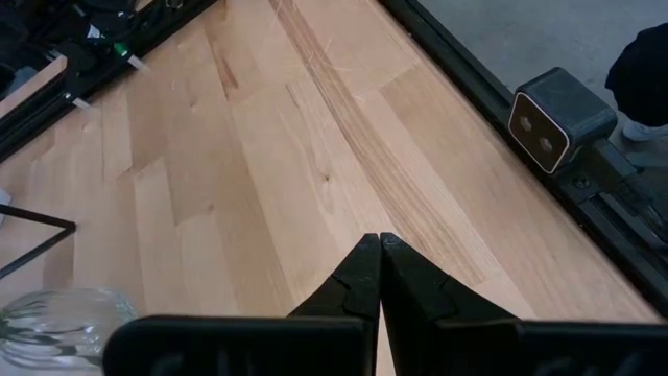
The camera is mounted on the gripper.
[request] Which of point <159, 37> and point <538, 30> is the camera farther from?
Options: point <538, 30> | point <159, 37>
[reply] point <538, 30>
[request] State how much farther from the camera point <531, 32> is than point <60, 153>.
Options: 74.3 cm | 38.4 cm
[reply] 74.3 cm
[request] Say how far point <531, 32> is from point <159, 37>.
Options: 126.5 cm | 59.1 cm
[reply] 126.5 cm
[request] Please compute the straight-line distance between point <117, 59> and point <60, 153>.
Options: 8.5 cm | 15.6 cm | 28.8 cm | 4.6 cm
[reply] 15.6 cm
[request] Report the depth value at point <525, 154>.
Options: 23.3 cm | 47.6 cm | 97.0 cm | 197.7 cm
[reply] 23.3 cm
[request] For this image, determine the depth of point <364, 99>.
Options: 51.4 cm | 86.8 cm | 30.4 cm
[reply] 30.4 cm
